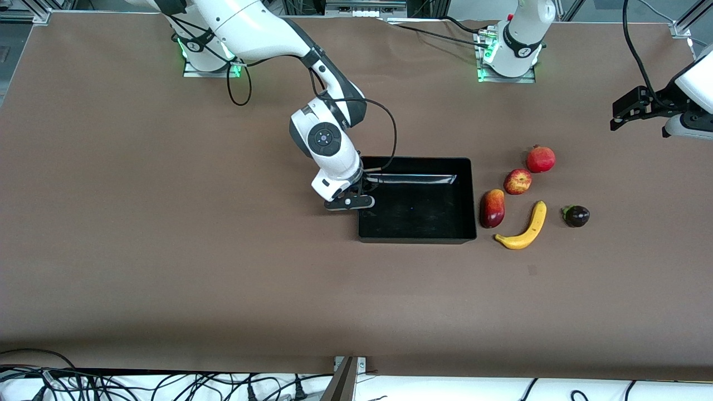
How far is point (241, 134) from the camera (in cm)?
118.7
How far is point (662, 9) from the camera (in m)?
2.384
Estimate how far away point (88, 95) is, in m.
1.230
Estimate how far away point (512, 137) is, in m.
1.179
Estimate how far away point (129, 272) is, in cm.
104.3
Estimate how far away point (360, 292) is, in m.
1.023
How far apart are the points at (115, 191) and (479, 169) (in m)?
1.135
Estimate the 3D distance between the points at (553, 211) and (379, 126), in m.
0.598
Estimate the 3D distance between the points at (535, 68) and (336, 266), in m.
0.965
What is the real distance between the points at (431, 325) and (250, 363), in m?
0.498
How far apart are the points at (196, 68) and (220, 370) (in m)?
0.984
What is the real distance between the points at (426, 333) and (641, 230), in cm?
71.8
